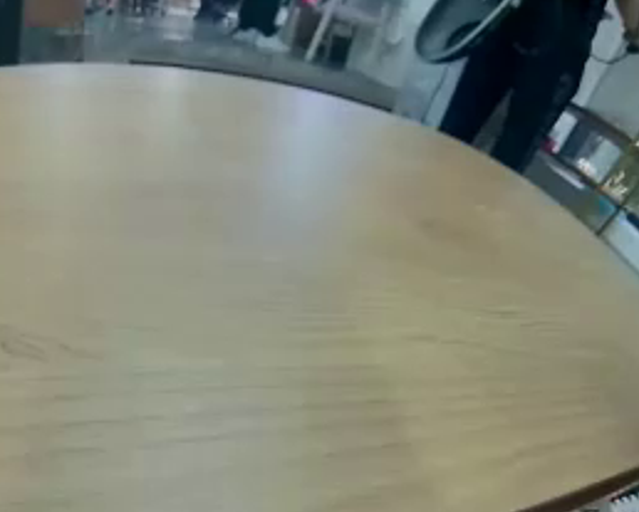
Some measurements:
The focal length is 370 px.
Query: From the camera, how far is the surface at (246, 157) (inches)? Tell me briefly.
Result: That's 8.5 in.
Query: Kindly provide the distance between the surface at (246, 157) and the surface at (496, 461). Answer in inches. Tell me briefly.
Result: approx 7.4 in
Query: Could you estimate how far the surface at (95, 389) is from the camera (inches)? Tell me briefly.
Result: I'd say 2.9 in.
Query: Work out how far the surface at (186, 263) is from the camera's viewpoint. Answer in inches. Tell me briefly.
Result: Somewhere near 4.8 in.
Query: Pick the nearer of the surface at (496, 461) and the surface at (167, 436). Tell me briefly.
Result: That's the surface at (167, 436).
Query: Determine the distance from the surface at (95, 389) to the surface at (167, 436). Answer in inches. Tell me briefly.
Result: 0.8 in or so.
